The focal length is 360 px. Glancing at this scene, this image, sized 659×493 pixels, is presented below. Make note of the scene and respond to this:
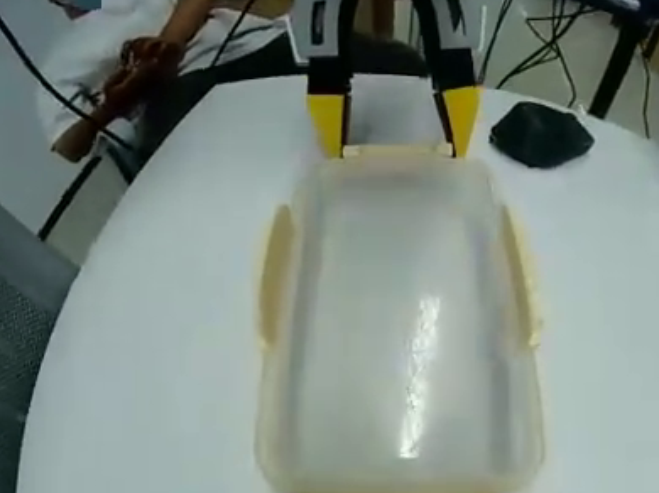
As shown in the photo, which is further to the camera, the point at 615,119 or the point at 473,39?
the point at 615,119

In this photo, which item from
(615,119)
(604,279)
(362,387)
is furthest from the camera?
(615,119)

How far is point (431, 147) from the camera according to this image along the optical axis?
7.57 inches

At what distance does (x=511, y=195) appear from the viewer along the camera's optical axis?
228 mm

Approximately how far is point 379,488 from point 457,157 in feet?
0.563

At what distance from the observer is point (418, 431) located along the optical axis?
110mm

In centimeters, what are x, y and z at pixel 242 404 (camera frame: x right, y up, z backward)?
(-4.6, -7.6, -16.2)

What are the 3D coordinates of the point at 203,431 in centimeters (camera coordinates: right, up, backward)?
(-6.8, -8.9, -15.6)

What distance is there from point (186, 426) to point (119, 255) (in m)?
0.150

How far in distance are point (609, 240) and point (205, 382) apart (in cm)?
27.7

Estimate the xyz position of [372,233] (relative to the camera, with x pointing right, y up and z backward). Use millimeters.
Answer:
(20, 6, -169)

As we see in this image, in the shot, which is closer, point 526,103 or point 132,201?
point 526,103

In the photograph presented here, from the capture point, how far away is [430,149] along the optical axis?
19.2 cm

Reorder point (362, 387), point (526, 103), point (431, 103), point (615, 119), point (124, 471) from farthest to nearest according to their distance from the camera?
point (615, 119) → point (431, 103) → point (526, 103) → point (124, 471) → point (362, 387)

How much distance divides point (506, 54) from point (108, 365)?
7.577 ft

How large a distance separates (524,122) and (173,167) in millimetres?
295

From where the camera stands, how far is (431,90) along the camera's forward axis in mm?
330

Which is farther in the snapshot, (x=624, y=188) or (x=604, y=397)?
(x=624, y=188)

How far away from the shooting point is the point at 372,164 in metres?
0.196

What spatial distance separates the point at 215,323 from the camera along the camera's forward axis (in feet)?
0.634

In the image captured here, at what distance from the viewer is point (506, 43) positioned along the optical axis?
1.731 m

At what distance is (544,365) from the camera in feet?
0.496

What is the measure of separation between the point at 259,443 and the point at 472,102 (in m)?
0.206
